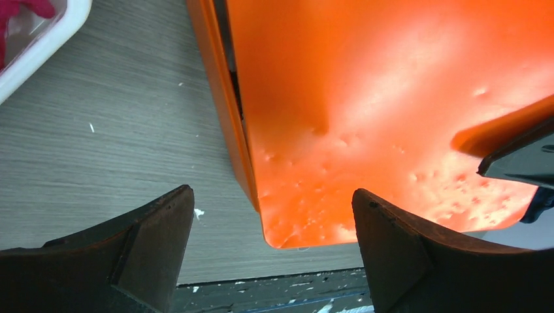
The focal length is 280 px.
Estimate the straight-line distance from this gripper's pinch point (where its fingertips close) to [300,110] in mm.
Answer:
48

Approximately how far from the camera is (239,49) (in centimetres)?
14.0

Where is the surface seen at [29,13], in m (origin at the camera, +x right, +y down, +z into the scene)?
(-0.133, -0.078, 0.150)

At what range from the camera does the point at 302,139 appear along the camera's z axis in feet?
0.55

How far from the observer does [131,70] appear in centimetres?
19.4

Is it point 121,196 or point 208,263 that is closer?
point 121,196

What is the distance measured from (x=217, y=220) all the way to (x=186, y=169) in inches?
2.87

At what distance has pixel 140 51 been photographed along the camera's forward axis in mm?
191

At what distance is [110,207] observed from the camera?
0.770 feet

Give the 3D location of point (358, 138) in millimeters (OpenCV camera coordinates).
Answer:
(49, -12, 170)

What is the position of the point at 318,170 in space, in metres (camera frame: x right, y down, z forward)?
(0.027, 0.008, 0.182)

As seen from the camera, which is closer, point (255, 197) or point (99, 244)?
point (99, 244)

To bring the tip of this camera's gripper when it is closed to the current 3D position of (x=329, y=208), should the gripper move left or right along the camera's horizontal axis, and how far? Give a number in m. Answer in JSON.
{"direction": "right", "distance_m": 0.040}

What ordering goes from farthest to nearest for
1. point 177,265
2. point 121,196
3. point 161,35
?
point 121,196 → point 161,35 → point 177,265

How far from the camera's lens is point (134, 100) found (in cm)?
20.4

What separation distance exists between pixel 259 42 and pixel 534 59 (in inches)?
5.77

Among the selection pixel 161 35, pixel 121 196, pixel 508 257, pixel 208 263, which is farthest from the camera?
pixel 208 263

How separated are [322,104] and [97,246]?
12.3 centimetres

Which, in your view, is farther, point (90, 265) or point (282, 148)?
point (282, 148)

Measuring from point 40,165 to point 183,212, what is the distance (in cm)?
14.1

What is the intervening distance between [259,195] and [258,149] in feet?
0.12

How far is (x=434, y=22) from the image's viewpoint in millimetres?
136

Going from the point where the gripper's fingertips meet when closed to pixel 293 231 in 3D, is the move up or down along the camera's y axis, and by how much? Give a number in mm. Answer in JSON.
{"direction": "down", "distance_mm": 38}

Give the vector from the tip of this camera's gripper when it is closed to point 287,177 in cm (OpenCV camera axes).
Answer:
(0.9, -0.6, 3.4)

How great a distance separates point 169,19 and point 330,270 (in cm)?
41.0

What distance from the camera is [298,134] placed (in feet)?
0.55

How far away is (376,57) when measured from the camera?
14.4 cm
